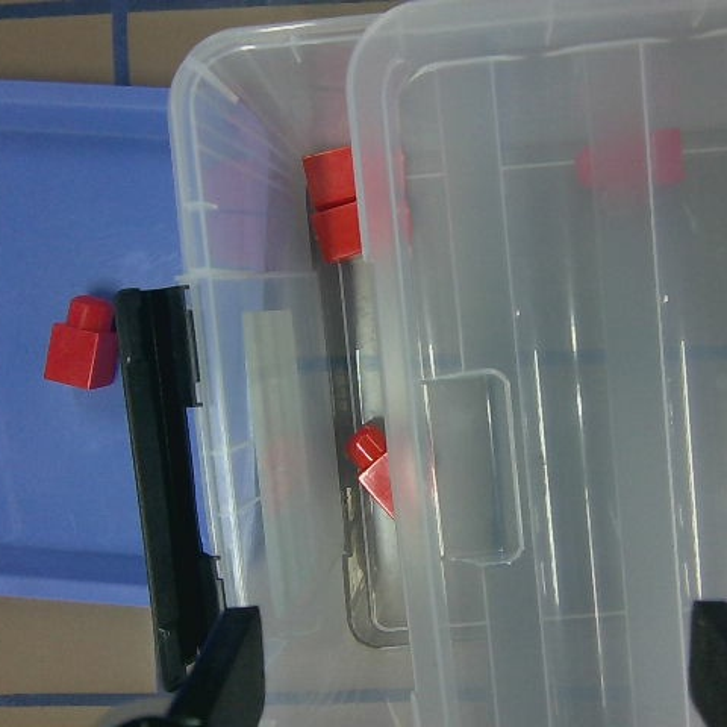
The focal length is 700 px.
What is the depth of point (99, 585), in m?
0.467
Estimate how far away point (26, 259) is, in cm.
47.0
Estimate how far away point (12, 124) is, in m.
0.456
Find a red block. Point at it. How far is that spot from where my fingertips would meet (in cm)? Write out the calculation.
Where the fingertips would meet: pixel (472, 618), depth ~ 16.0 cm
Red block: pixel (82, 356), depth ~ 44.1 cm
Forward = object depth - fingertip depth = 44.1 - 16.0 = 28.1 cm
Right of the fingertips ~ -22.3 cm
Down from the fingertips ~ -6.4 cm
Total distance = sqrt(forward**2 + right**2 + down**2) = sqrt(28.1**2 + (-22.3)**2 + (-6.4)**2) = 36.4 cm
